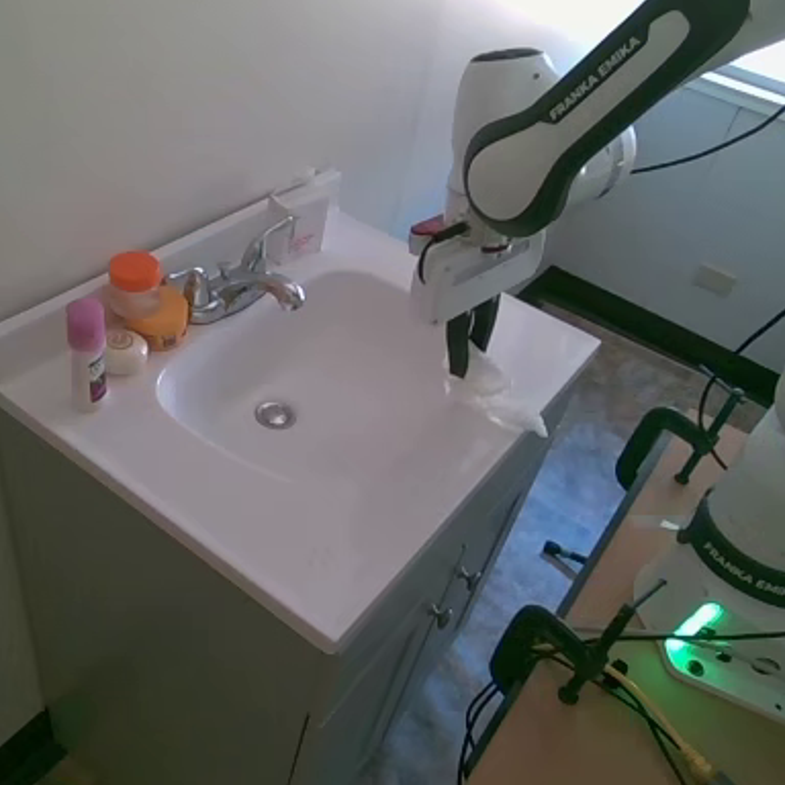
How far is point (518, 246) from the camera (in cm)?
89.8
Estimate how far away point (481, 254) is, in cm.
84.8
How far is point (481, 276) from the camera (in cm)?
86.6
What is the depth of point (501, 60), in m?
0.740
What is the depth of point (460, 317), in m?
0.892
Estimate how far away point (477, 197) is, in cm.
70.3
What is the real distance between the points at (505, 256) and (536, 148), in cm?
24.1
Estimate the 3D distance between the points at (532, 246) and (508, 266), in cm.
4.7
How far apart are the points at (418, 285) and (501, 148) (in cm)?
18.9
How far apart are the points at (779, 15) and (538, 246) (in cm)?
37.9
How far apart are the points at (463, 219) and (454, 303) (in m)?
0.086
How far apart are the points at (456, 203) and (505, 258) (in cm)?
10.1
